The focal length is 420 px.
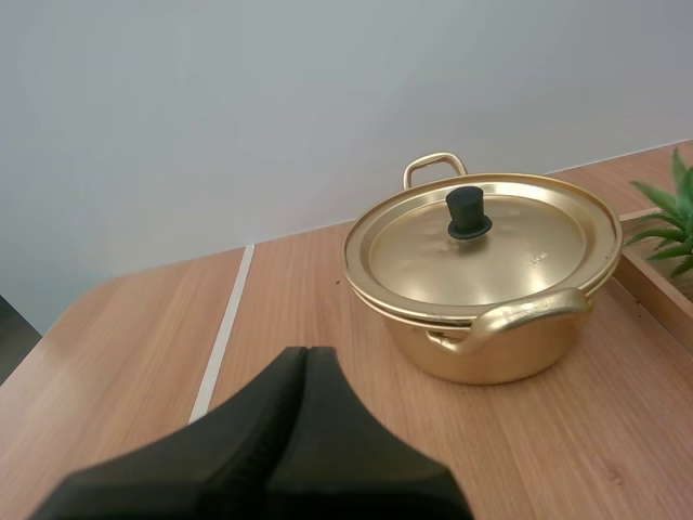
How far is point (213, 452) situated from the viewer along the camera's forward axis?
6.3cm

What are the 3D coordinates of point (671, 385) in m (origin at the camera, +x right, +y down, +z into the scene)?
(0.174, 0.069, 0.228)

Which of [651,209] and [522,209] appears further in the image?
[651,209]

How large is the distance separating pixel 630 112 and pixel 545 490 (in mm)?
404

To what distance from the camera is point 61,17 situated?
36.5cm

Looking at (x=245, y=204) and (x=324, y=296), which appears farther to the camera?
(x=245, y=204)

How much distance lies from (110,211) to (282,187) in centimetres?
19.8

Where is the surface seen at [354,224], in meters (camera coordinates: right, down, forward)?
(0.000, -0.025, 0.315)

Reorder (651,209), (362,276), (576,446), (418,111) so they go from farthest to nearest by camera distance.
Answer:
1. (418,111)
2. (651,209)
3. (362,276)
4. (576,446)

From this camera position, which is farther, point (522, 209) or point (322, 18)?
point (322, 18)

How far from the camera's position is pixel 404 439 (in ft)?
0.793

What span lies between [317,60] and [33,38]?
0.254 m

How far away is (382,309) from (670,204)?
0.199m

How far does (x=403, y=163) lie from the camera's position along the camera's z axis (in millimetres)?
456

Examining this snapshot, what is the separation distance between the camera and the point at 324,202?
18.84 inches

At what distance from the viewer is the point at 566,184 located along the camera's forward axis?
0.286m

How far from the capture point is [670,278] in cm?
28.0

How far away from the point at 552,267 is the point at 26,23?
469 millimetres

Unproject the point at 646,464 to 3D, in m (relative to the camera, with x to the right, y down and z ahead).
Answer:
(0.140, 0.098, 0.199)

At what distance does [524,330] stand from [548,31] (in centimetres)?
31.9

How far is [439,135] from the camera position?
0.440m

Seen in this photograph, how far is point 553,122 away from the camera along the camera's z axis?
0.437 m

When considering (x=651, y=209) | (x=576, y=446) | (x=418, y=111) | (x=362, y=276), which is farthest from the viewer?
(x=418, y=111)
